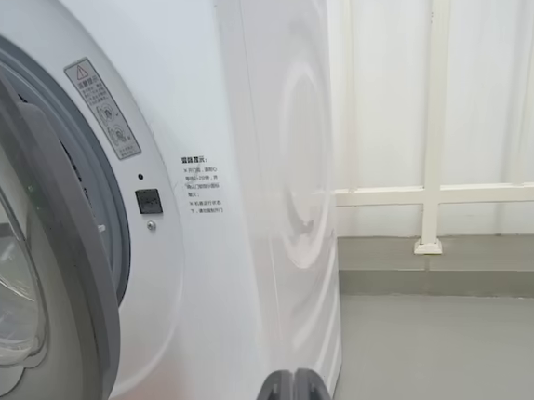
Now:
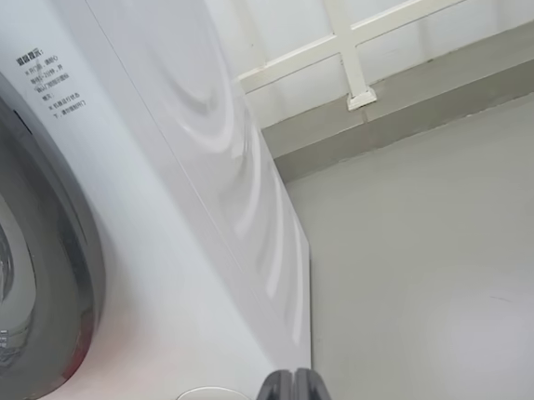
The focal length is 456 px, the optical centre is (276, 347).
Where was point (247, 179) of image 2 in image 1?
[317, 293]
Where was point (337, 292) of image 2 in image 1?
out of view
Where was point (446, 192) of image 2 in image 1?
[482, 360]
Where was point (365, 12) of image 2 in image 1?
[456, 178]
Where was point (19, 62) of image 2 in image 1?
[182, 160]
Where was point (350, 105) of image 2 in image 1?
[416, 249]
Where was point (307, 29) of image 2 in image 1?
[401, 173]
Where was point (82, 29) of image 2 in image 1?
[245, 153]
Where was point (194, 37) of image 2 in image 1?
[317, 166]
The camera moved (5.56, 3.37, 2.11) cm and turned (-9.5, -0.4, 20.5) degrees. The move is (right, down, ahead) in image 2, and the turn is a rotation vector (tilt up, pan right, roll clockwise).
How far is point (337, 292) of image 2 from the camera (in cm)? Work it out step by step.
Same point in image 1: out of view, so can't triangulate
Estimated depth ≈ 86.3 cm
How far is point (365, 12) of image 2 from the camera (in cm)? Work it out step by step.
Same point in image 1: (456, 178)
Lens distortion: too large to triangulate
Estimated depth ≈ 118.7 cm
